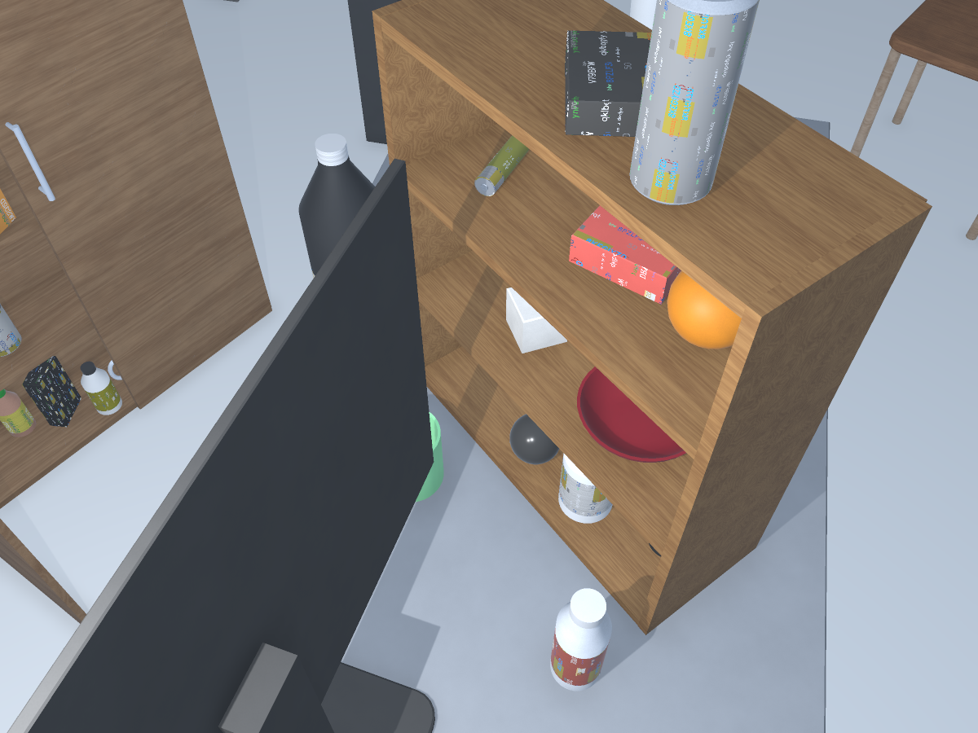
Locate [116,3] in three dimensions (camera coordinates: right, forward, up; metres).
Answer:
(-0.643, 1.488, 0.626)

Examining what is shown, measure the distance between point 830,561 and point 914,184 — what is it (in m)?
1.33

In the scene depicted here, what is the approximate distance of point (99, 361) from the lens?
2.12 m

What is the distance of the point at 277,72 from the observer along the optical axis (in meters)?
2.93

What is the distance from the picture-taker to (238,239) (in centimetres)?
200.9

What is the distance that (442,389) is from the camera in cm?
101.9

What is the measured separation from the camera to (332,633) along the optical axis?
2.271 feet

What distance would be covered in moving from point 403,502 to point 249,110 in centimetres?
232.4

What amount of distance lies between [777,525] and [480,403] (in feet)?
1.16

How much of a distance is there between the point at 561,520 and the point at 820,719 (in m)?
0.30

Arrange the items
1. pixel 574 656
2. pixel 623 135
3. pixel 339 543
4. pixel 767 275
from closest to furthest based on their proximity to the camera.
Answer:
pixel 767 275, pixel 623 135, pixel 339 543, pixel 574 656

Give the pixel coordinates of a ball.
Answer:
(531, 442)

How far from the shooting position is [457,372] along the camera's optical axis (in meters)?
1.03

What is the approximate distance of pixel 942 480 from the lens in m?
1.92

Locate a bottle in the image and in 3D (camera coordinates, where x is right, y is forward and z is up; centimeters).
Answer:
[580, 640], at (7.7, 72.8, -23.1)

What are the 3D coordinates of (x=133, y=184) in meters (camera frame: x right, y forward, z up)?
(-0.702, 1.704, 0.359)

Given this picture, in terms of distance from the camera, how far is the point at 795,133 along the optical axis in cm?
59.0

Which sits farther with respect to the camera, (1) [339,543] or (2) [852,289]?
(1) [339,543]

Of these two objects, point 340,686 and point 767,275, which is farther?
point 340,686
